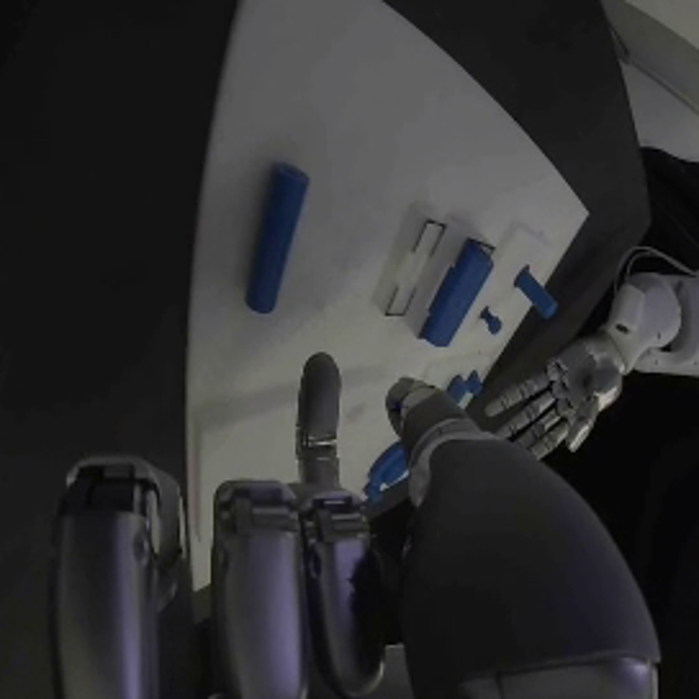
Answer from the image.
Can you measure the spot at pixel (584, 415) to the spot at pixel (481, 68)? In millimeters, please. Estimated: 327mm.
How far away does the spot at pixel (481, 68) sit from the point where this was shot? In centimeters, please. The spot at pixel (481, 68) sits about 15.6cm away.
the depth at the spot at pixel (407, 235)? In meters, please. Looks like 0.197m.
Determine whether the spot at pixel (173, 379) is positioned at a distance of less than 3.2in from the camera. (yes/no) No
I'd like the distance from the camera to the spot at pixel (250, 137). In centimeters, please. That's 11.9cm.
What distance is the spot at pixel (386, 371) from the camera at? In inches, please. Around 10.7in.
